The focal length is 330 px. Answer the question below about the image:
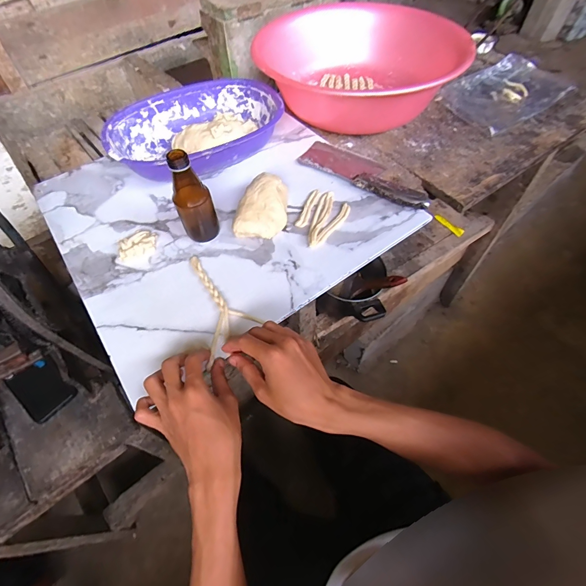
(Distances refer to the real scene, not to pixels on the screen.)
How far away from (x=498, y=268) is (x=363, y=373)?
2.568 ft

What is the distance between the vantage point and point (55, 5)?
1209mm

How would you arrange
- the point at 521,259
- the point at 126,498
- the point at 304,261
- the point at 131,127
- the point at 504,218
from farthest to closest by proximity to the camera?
the point at 521,259, the point at 504,218, the point at 126,498, the point at 131,127, the point at 304,261

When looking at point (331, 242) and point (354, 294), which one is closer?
point (331, 242)

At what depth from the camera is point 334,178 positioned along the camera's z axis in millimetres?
578

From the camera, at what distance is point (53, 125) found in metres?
1.344

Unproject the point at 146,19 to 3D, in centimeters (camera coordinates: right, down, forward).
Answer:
(-62.6, -117.0, 141.7)

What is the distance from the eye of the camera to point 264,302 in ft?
1.458

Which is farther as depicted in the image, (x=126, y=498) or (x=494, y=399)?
(x=494, y=399)

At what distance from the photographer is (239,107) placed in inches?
26.12

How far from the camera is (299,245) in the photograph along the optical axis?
49.6cm

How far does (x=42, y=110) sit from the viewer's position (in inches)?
51.08

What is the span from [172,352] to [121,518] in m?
0.756

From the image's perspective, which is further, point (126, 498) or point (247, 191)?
point (126, 498)

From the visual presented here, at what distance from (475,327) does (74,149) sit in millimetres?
1789

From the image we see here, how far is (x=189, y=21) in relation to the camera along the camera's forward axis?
1510 millimetres

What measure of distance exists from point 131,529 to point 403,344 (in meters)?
1.098

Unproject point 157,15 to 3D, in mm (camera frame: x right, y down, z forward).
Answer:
(-586, -1200, 1435)

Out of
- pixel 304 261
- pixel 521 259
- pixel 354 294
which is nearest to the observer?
pixel 304 261

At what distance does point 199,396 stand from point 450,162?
599 millimetres

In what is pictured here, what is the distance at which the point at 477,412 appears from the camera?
1.242 m

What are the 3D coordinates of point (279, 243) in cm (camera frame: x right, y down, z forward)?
(-2.0, -7.5, 50.0)

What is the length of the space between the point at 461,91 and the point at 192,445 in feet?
2.863
